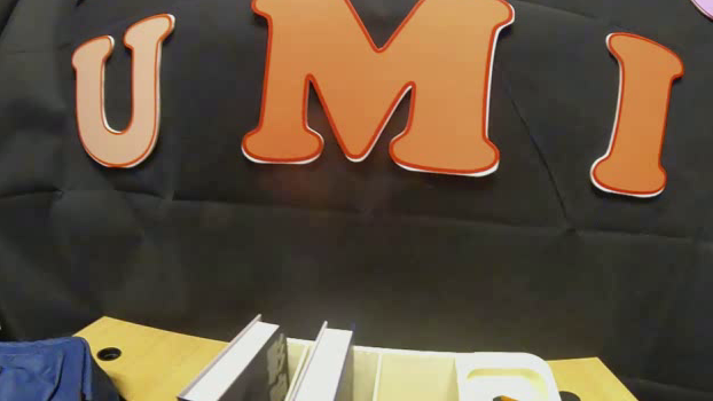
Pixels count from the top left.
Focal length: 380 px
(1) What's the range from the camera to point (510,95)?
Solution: Approx. 435 mm.
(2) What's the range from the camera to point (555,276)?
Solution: Approx. 485 mm.
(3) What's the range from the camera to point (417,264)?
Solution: Approx. 517 mm.
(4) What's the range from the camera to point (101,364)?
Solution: Approx. 494 mm.
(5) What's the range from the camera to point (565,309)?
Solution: Approx. 496 mm.
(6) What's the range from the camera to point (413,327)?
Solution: Approx. 550 mm.
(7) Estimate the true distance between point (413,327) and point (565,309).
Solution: Approx. 253 mm.
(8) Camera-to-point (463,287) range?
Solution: Approx. 515 mm.
